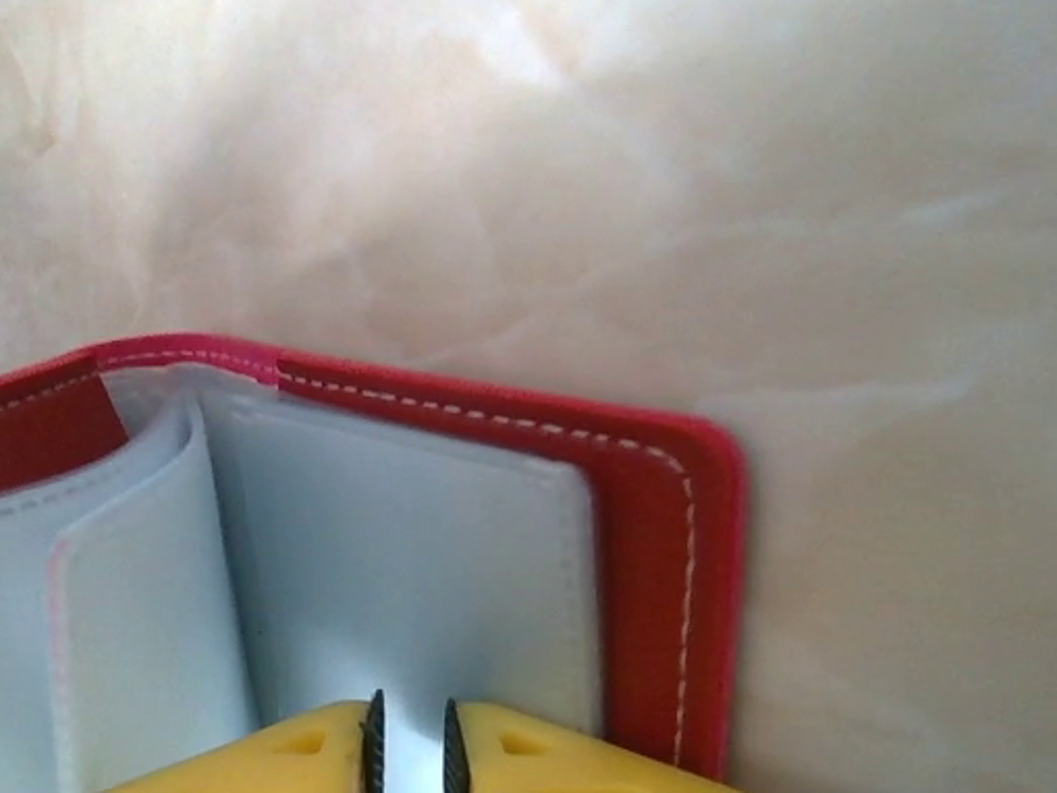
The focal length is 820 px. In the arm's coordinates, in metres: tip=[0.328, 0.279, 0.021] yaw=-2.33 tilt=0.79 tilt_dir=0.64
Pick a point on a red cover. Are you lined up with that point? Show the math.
Red cover: pixel (663, 470)
Spot straight below the gripper: (432, 730)
Gap right in the picture: about 0.022 m
Gap up in the picture: about 0.038 m
Picture right, in the arm's axes = (cos(yaw), sin(yaw)) = (cos(-2.33), sin(-2.33)) = (-0.688, -0.725)
Picture up, in the arm's axes = (-sin(yaw), cos(yaw)) = (0.725, -0.688)
Move = gap right * picture right + gap up * picture up = 0.022 * (-0.688, -0.725) + 0.038 * (0.725, -0.688) = (0.012, -0.042) m
New position = tip + move = (0.328, 0.279) + (0.012, -0.042) = (0.340, 0.237) m
Length of the move = sqrt(0.012^2 + (-0.042)^2) = 0.044 m
Lined up (within 0.02 m)? 0.044 >= 0.02, so no
